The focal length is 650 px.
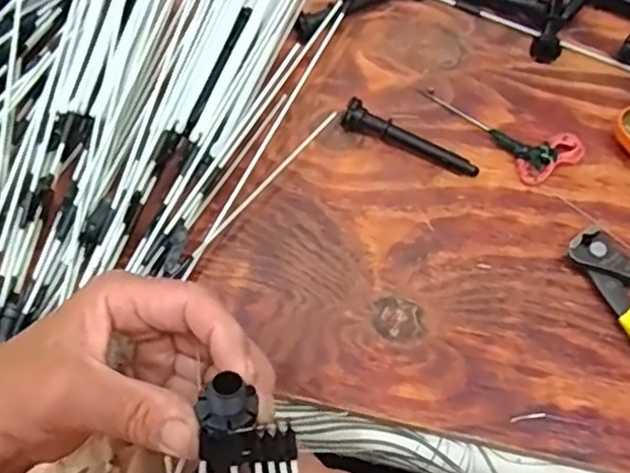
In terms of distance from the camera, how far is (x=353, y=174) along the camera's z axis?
427 mm

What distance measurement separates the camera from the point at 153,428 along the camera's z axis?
26.1 centimetres

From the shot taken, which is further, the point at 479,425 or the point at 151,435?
the point at 479,425

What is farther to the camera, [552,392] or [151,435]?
[552,392]

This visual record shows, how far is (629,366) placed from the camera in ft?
1.182

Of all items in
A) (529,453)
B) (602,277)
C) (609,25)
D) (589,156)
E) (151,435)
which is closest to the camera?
(151,435)

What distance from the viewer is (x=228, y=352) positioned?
26.3cm

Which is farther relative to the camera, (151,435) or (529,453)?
(529,453)

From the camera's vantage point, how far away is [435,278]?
15.34 inches

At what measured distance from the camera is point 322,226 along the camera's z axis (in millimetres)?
411

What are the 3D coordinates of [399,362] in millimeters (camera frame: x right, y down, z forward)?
(48, 71, 367)

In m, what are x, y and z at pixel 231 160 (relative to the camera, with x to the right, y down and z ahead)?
(-0.053, -0.048, 0.420)

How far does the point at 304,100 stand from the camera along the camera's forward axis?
0.459 m

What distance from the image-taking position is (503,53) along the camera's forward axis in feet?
1.553

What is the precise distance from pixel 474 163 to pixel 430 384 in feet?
0.496

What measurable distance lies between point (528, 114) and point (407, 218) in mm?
120

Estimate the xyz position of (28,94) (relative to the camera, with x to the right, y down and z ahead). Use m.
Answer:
(-0.175, -0.087, 0.413)

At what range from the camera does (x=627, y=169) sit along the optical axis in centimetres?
41.9

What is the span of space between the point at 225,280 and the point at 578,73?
0.939ft

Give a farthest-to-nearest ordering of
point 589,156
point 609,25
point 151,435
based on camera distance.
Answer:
point 609,25
point 589,156
point 151,435

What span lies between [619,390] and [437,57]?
10.20 inches

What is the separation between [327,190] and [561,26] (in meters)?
0.222

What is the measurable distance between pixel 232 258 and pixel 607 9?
0.341 meters
